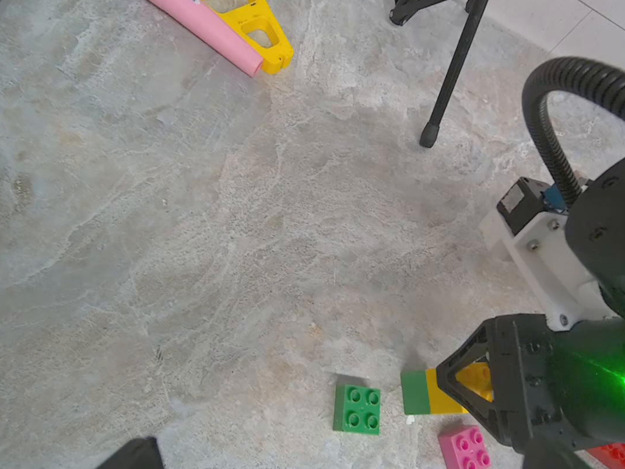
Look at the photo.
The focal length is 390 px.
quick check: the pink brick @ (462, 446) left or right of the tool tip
right
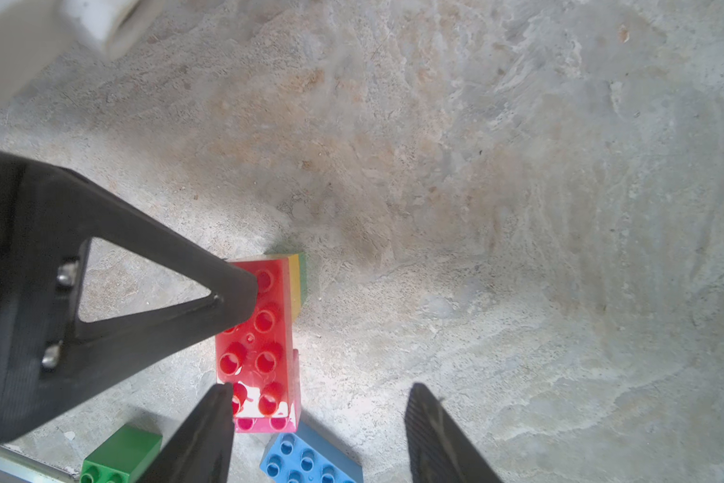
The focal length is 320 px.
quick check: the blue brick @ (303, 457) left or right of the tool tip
left
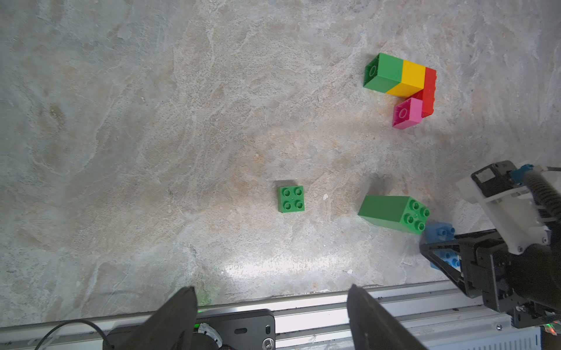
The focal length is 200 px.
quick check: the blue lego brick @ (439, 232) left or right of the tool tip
right
